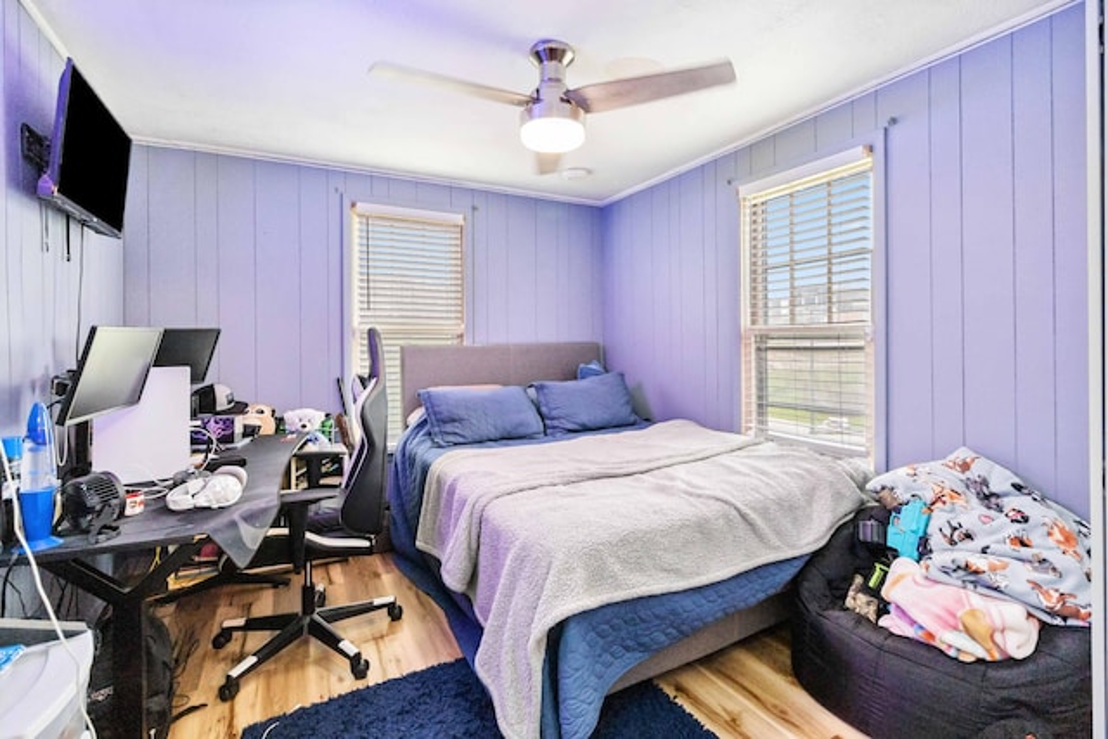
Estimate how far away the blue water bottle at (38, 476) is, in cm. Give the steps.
Endpoints: (39, 402), (38, 550)
Physical size ≈ 38.9 cm
Size in pixels = √((39 − 38)² + (550 − 402)²) = 148 px
Focal length ≈ 530 px
Distance from the camera = focal length × physical size / size in pixels = 530 × 38.9 / 148 = 139.3 cm
